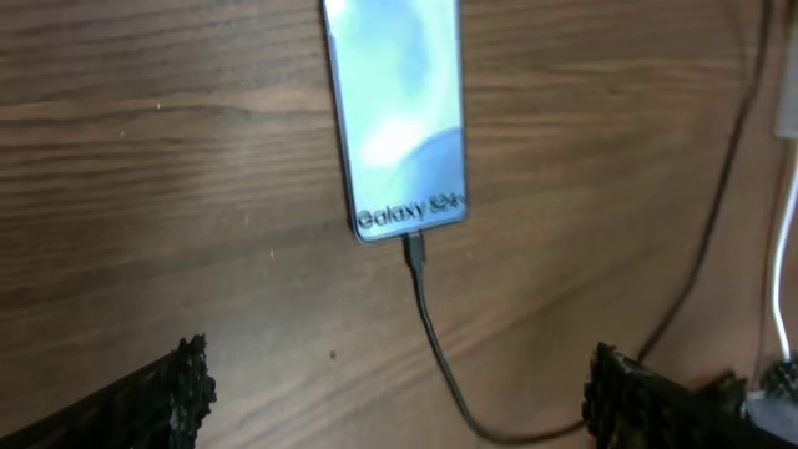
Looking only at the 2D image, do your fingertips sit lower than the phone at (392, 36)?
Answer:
yes
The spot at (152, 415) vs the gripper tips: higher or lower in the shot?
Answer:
lower
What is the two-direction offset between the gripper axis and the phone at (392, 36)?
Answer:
left by 4 millimetres, up by 68 millimetres
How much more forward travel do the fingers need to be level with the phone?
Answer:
160 millimetres
